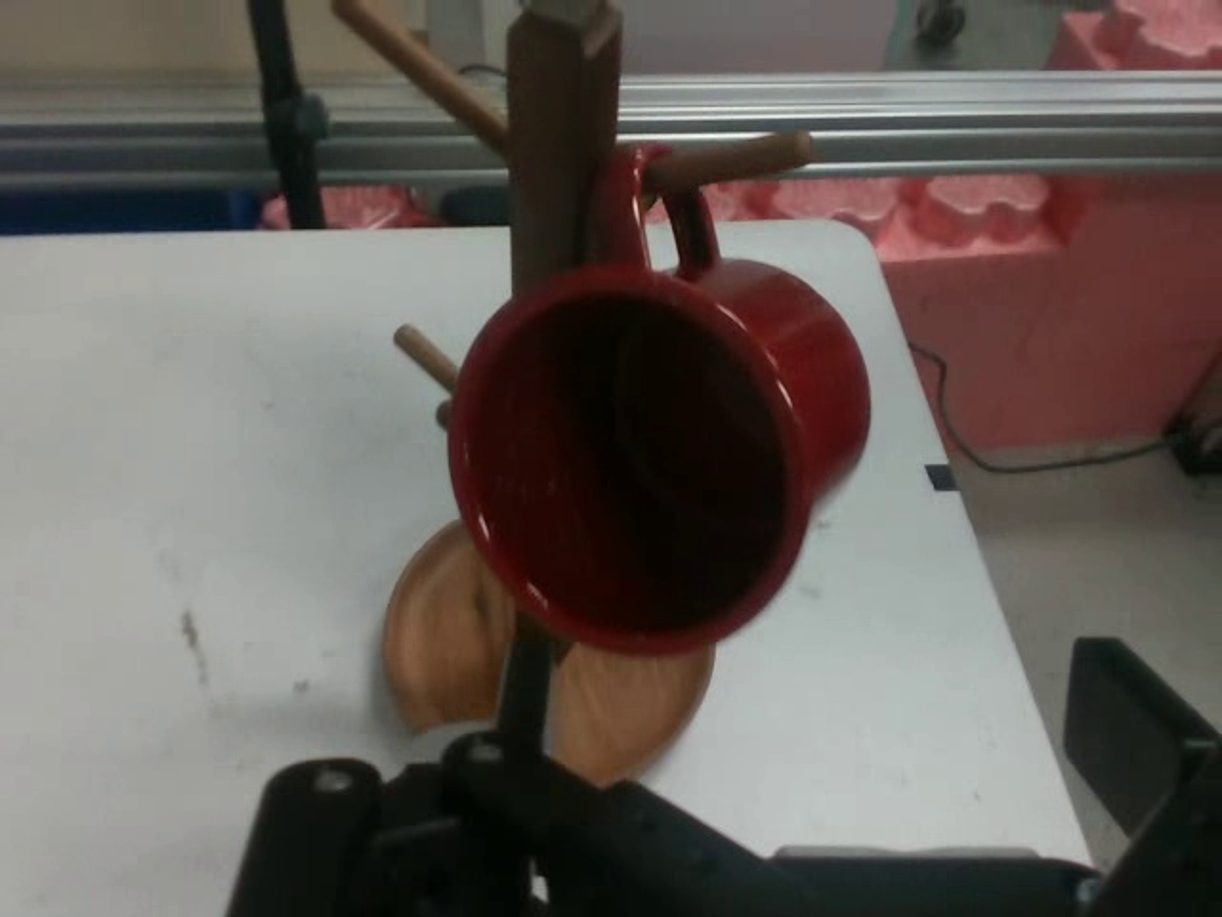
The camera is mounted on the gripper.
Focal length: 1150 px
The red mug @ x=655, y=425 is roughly 9.5 centimetres across.
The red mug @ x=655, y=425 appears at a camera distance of 37.4 centimetres.
